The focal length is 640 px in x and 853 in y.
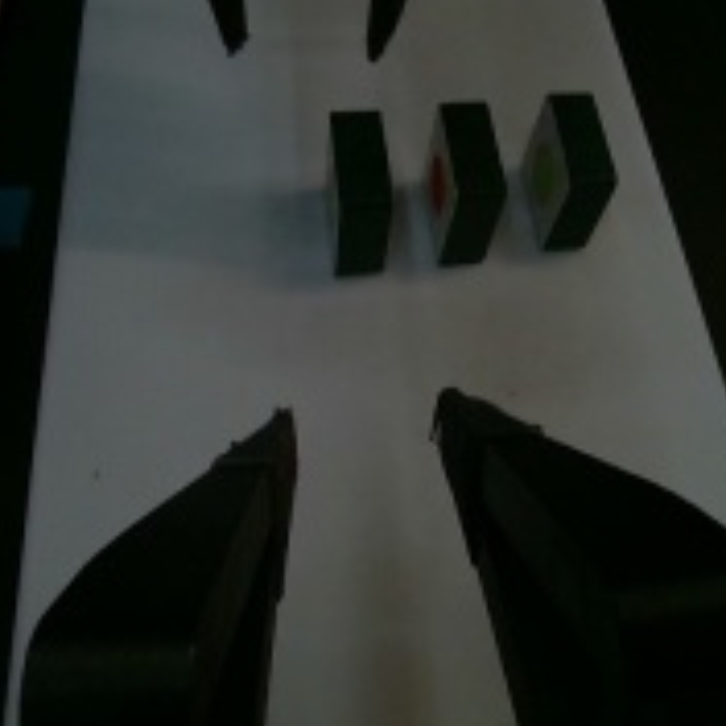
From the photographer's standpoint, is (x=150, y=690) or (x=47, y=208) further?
(x=47, y=208)

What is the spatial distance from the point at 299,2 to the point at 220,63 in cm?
5.0

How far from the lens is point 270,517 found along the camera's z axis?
0.118m

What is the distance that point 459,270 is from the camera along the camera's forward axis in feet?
0.880

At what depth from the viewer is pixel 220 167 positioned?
278 millimetres

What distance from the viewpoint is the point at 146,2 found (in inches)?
12.21

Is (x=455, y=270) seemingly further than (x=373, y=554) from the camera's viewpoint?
Yes

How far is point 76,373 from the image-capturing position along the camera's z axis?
0.788 feet

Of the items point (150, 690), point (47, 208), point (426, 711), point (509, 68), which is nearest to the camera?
point (150, 690)

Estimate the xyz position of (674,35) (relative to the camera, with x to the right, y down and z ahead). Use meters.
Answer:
(0.166, -0.131, 0.331)

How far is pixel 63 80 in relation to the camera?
291 mm

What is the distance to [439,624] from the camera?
0.219 meters

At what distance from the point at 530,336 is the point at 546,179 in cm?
4.9

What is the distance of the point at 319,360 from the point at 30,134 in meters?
0.155

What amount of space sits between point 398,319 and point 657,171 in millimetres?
142

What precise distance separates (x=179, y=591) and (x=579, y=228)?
0.224 metres

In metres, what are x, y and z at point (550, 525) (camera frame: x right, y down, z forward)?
(0.026, 0.017, 0.089)

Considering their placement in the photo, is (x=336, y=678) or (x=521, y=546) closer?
(x=521, y=546)

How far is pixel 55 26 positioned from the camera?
0.302m

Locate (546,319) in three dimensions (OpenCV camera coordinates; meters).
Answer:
(0.076, -0.014, 0.263)

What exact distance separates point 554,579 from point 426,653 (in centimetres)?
13.5

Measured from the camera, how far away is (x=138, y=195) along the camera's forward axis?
270mm

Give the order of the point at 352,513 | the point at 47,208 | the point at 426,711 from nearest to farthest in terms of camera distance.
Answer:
the point at 426,711 → the point at 352,513 → the point at 47,208
